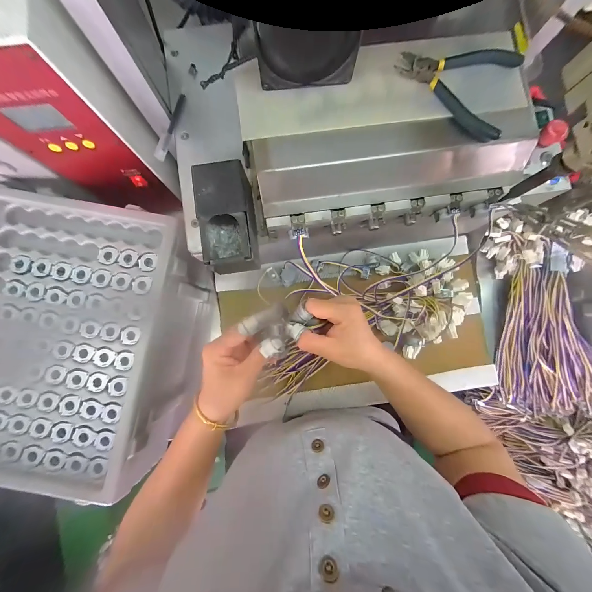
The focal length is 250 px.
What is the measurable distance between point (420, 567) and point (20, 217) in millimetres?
619

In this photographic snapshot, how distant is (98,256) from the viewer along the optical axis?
0.366m

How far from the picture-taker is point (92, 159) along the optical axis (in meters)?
0.324

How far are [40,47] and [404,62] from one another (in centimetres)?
32.5

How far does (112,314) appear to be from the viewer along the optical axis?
35.8 centimetres

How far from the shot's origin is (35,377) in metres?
0.348

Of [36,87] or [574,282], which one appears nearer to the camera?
[36,87]

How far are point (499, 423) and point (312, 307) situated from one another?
2.352 ft

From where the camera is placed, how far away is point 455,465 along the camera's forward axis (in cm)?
29.7

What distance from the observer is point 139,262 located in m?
0.365

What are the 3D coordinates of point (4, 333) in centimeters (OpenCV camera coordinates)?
(-41.8, 5.3, 35.7)

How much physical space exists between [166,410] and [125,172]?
0.364 metres

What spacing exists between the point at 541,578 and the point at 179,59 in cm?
64.0

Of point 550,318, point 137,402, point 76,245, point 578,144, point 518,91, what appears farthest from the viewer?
point 550,318

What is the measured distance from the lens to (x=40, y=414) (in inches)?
13.55

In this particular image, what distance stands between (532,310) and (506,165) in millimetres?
333

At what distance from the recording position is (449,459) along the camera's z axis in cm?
30.4

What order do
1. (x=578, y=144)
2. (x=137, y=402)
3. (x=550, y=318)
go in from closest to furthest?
(x=578, y=144)
(x=137, y=402)
(x=550, y=318)

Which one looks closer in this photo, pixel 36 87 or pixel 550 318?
pixel 36 87

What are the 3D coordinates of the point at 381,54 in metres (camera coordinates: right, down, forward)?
(0.087, -0.246, 0.254)

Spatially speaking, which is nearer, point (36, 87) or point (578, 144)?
point (578, 144)

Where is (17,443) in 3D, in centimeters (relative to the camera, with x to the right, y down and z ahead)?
(-38.3, 20.3, 34.3)

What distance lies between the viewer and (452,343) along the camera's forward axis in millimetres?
497
